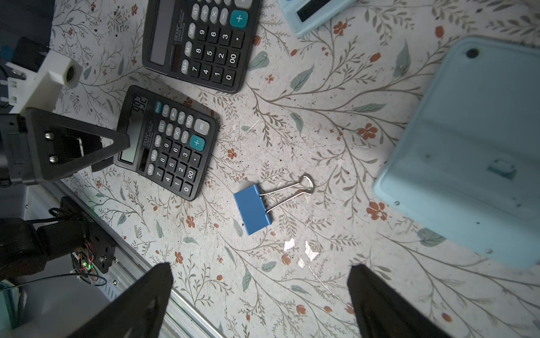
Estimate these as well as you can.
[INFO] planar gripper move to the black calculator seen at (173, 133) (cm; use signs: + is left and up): 13, 0
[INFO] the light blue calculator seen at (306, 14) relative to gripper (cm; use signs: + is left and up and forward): -4, 13, 16
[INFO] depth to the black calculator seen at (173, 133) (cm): 28
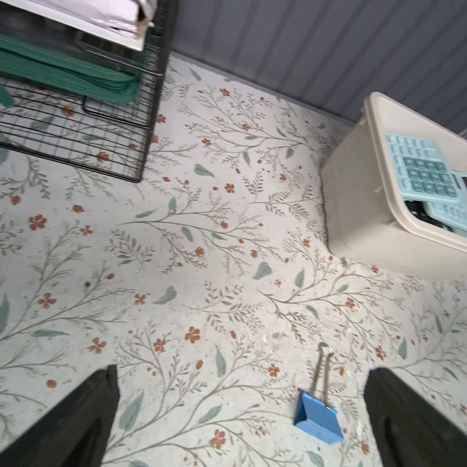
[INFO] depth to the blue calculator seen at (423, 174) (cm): 38
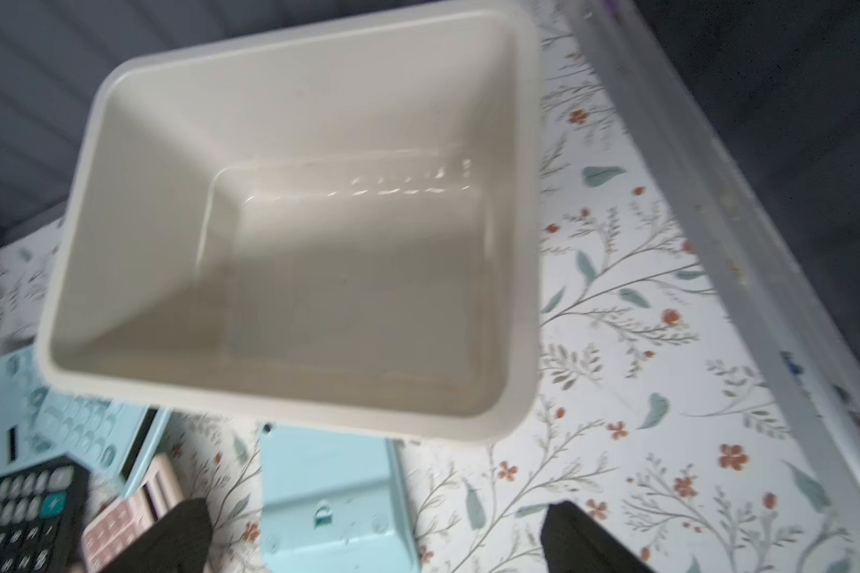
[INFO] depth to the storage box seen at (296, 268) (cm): 34
